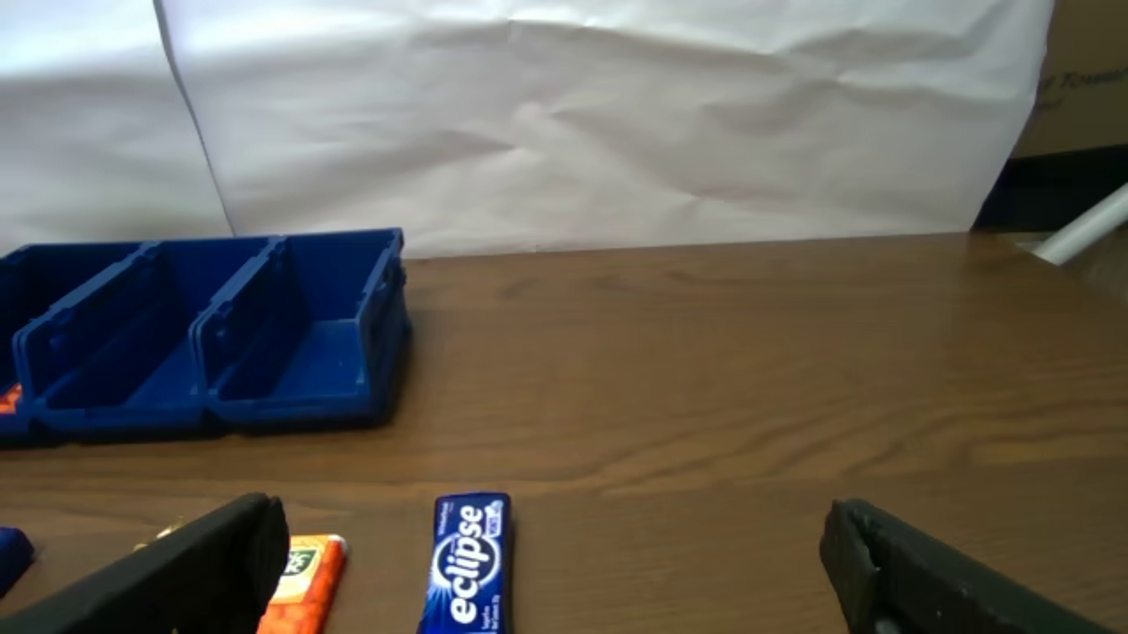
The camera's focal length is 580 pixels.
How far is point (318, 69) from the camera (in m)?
0.510
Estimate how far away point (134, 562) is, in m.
0.068
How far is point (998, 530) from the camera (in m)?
0.298
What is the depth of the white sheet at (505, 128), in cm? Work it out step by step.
Physical size ≈ 81.1 cm
Edges: (205, 128), (1023, 128)
Apparent size = 1023 − 205 = 818 px
Depth = focal length × physical size / apparent size = 580 × 81.1 / 818 = 57.5 cm
